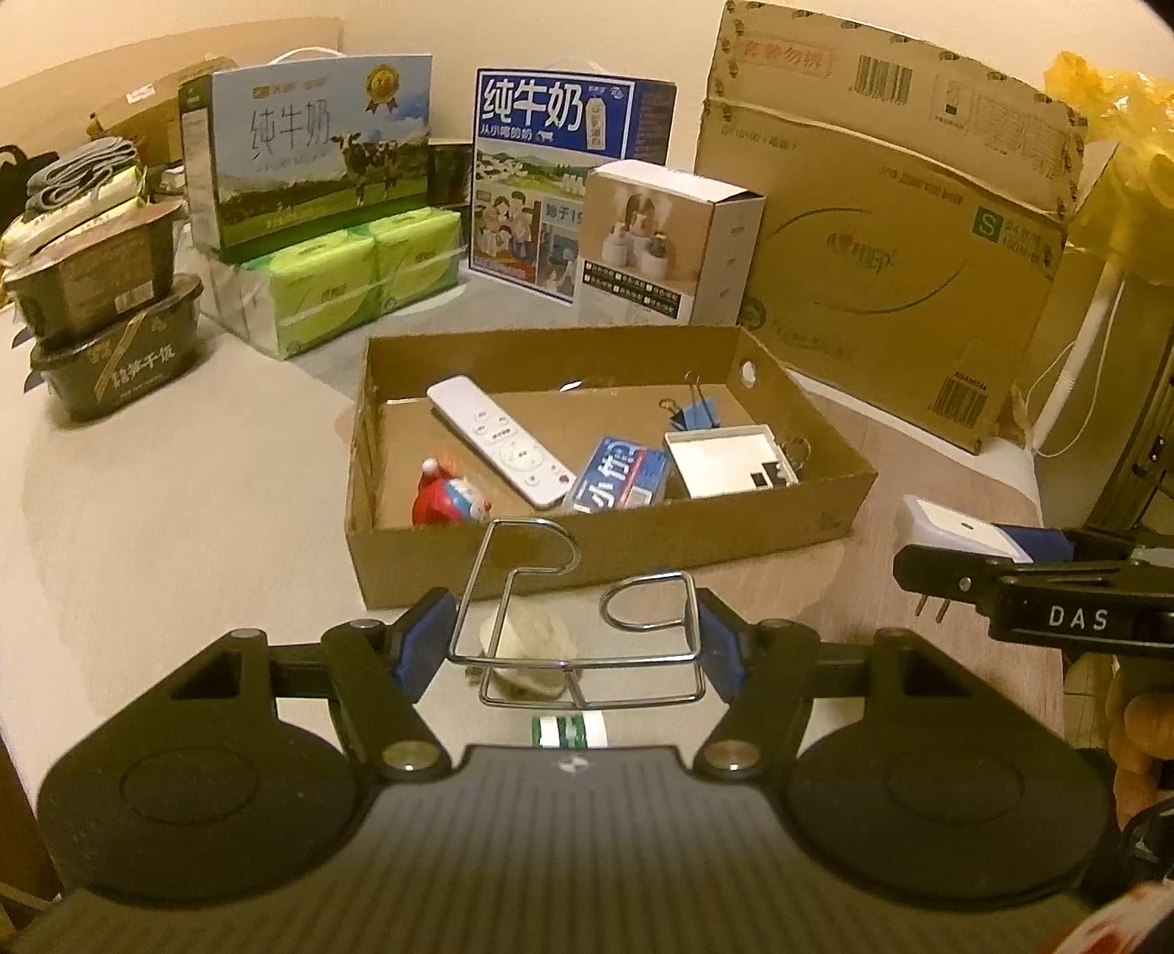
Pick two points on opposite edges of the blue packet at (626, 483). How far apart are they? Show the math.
Actual span ≈ 5.3 cm
Edge pixels: (582, 472), (663, 492)
Span in pixels = sqrt((663 - 582)^2 + (492 - 472)^2) = 83 px
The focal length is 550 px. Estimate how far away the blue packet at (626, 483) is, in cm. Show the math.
Depth = focal length * actual span / span in pixels = 550 * 5.3 / 83 = 35.1 cm
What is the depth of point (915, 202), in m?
0.397
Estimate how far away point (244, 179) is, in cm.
39.9
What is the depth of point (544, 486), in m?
0.367
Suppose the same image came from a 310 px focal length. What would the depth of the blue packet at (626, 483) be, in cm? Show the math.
Depth = focal length * actual span / span in pixels = 310 * 5.3 / 83 = 19.8 cm
